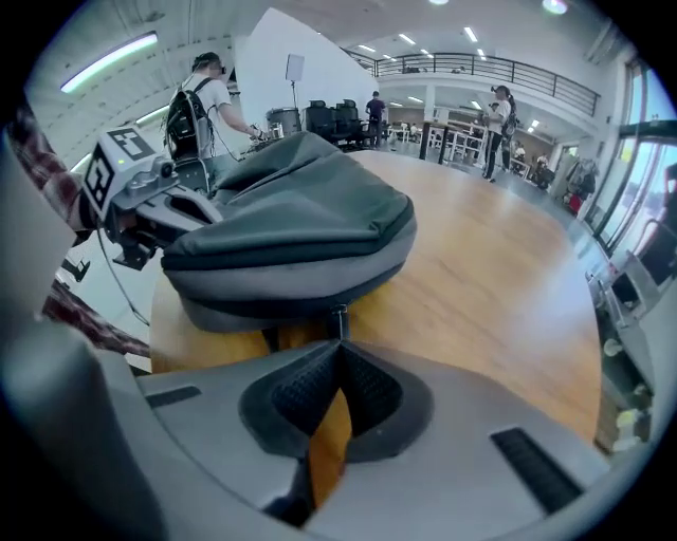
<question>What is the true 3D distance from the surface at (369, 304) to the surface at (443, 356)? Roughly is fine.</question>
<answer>0.09 m.</answer>
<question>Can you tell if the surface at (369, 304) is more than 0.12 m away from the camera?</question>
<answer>Yes.</answer>
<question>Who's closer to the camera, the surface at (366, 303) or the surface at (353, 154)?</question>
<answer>The surface at (366, 303).</answer>
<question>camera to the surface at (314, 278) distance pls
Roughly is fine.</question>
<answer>0.13 m.</answer>
